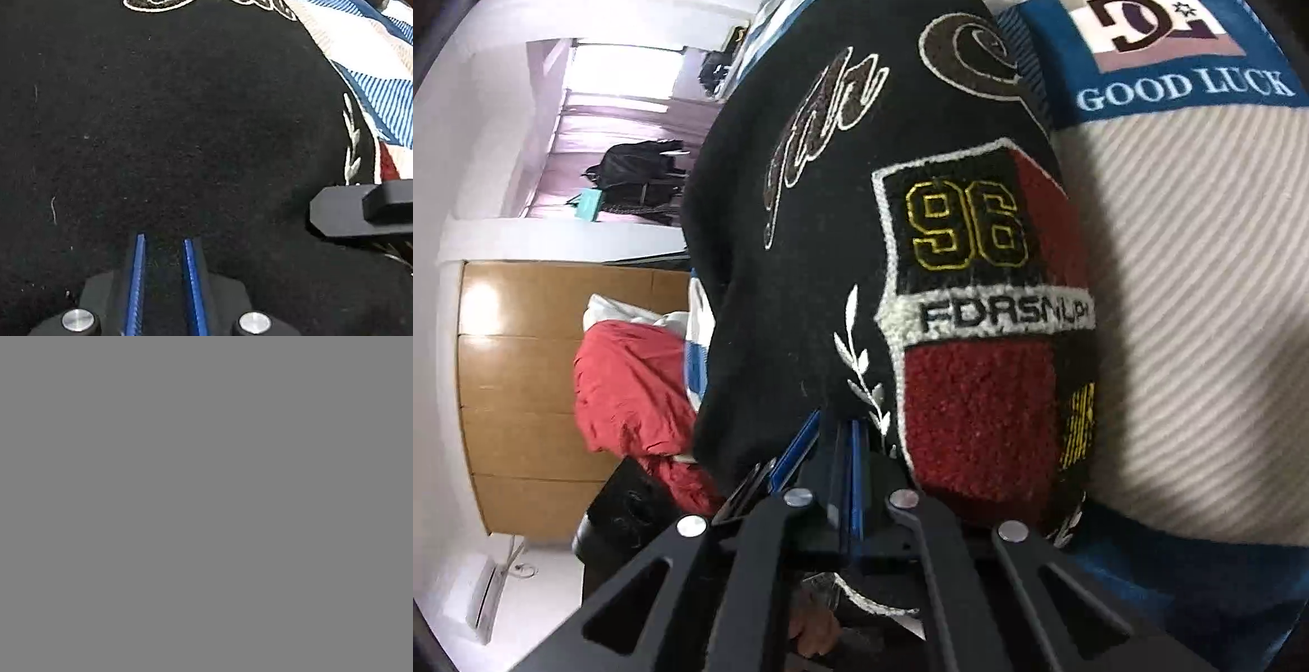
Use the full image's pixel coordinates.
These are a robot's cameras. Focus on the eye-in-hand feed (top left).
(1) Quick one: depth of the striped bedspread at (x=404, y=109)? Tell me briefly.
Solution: Depth: 407 millimeters.
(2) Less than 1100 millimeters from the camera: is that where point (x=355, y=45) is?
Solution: Yes.
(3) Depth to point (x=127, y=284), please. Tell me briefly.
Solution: About 94 millimeters.
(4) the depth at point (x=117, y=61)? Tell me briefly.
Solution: Looks like 149 millimeters.
